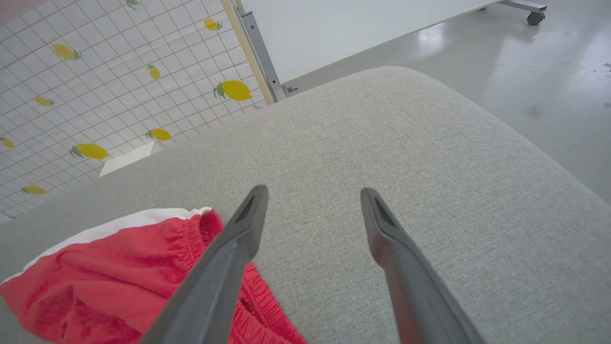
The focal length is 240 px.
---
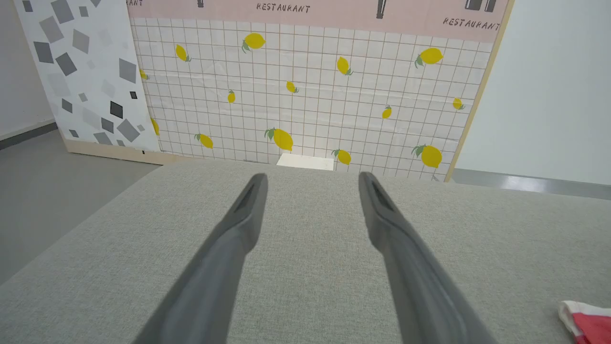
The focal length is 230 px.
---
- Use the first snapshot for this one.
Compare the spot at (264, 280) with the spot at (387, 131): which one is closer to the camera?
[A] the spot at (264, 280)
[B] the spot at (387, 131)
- [A]
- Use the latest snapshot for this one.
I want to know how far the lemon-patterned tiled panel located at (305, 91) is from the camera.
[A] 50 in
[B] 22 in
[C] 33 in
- [C]
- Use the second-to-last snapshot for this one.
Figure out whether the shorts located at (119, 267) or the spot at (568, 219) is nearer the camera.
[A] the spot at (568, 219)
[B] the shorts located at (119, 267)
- [A]
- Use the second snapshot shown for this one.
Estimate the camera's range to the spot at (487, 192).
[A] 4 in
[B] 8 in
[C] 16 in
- [C]
